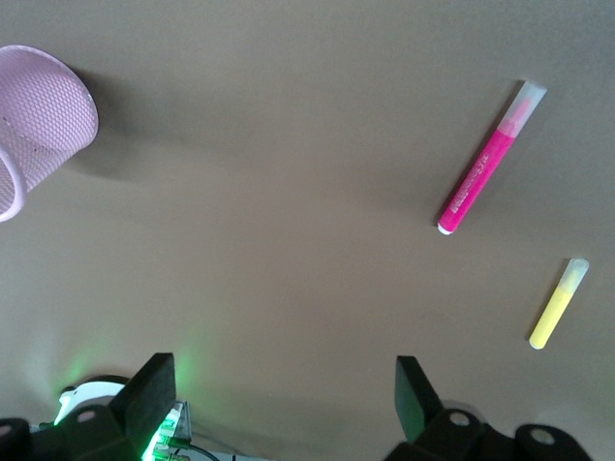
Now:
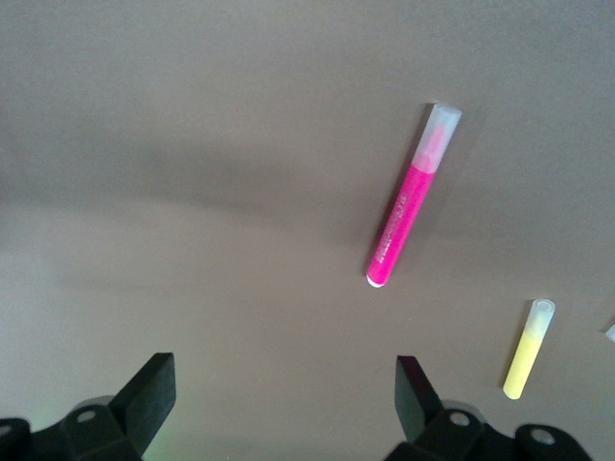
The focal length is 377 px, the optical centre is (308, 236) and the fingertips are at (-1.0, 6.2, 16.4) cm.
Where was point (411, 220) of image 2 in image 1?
[487, 177]
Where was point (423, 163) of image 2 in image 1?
[508, 128]
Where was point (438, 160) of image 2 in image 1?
[520, 127]
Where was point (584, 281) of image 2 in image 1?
out of view
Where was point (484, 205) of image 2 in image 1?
[547, 170]
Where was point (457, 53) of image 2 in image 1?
[552, 41]
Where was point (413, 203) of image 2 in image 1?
[492, 163]
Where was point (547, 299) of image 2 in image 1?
[583, 258]
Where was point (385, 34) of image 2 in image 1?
[498, 21]
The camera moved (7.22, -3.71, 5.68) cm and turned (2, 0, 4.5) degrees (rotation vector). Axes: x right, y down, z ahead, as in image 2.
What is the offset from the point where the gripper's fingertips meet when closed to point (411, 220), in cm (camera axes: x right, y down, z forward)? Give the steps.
Same point in image 1: (487, 177)
Lens distortion: small
Corrected for the turn = (487, 177) rotated by (-2, 0, -4.5) degrees = (481, 177)
Shift in x = 481 − 411 = 70 px
Pixels from centre = 481 − 308 = 173 px
Depth = (focal length × move right − pixels from centre × move ahead) ÷ shift = (377 × 7.22 − 173 × 5.68) ÷ 70 = (2721.94 − 982.64) ÷ 70 = 1739.3 ÷ 70 = 24.8 cm
Right of the camera = (x − centre x) × depth ÷ focal length = (411 − 308) × 24.8 ÷ 377 = 6.8 cm
Down from the camera = (y − centre y) × depth ÷ focal length = (220 − 236) × 24.8 ÷ 377 = -1.1 cm
From the fingertips = (right, down, depth) − fingertips = (6.8, -1.1, 24.8) − (-1.0, 6.2, 16.4) = (7.8, -7.3, 8.4) cm
Is that point where the fingertips would close? no
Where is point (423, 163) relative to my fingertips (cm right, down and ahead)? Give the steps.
Same point in image 1: (508, 128)
Lens distortion: small
Corrected for the turn = (508, 128) rotated by (-2, 0, -4.5) degrees = (498, 127)
Shift in x = 498 − 423 = 75 px
Pixels from centre = 498 − 308 = 190 px
Depth = (focal length × move right − pixels from centre × move ahead) ÷ shift = (377 × 7.22 − 190 × 5.68) ÷ 75 = (2721.94 − 1079.2) ÷ 75 = 1642.74 ÷ 75 = 21.9 cm
Right of the camera = (x − centre x) × depth ÷ focal length = (423 − 308) × 21.9 ÷ 377 = 6.7 cm
Down from the camera = (y − centre y) × depth ÷ focal length = (163 − 236) × 21.9 ÷ 377 = -4.2 cm
From the fingertips = (right, down, depth) − fingertips = (6.7, -4.2, 21.9) − (-1.0, 6.2, 16.4) = (7.7, -10.4, 5.5) cm
Is that point where the fingertips would close? no
